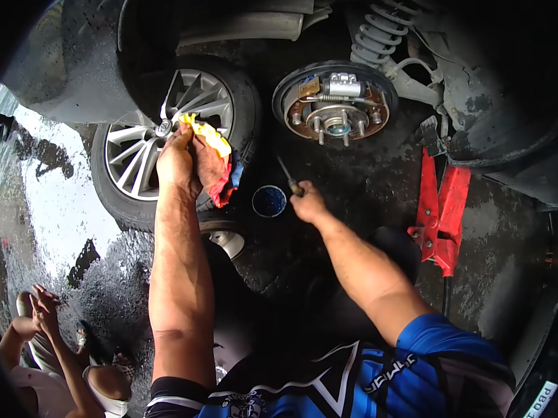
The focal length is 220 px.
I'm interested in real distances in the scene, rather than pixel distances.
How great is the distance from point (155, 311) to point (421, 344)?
35.9 centimetres

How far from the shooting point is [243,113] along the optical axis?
54.3 centimetres

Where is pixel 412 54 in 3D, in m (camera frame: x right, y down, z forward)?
(0.487, -0.609, 0.541)

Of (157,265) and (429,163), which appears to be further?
(429,163)

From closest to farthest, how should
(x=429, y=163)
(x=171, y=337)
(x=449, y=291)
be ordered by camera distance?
(x=171, y=337), (x=449, y=291), (x=429, y=163)

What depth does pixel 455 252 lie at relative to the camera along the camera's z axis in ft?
2.056

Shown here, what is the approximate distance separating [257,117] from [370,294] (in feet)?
1.663

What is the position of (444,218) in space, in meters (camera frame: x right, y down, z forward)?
(0.628, 0.028, 0.640)

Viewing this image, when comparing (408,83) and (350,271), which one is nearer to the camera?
(350,271)

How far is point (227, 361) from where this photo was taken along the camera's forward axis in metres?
0.347

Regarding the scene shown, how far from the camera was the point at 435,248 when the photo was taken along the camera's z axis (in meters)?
0.623

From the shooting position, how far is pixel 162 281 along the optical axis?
0.842ft

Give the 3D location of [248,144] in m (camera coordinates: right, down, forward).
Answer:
(-0.080, -0.166, 0.537)

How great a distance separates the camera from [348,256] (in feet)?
1.236

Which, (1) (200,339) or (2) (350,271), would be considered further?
(2) (350,271)

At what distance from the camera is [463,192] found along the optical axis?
2.062 feet

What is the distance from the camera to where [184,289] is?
0.869 feet

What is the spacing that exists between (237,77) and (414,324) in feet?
2.341

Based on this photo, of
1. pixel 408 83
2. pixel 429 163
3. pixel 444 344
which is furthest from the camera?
pixel 429 163

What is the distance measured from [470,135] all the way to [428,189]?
1.069 feet

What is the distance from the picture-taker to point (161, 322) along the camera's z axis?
0.238 meters

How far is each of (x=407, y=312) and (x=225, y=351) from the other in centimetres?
33.5

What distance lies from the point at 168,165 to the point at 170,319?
22.0 cm
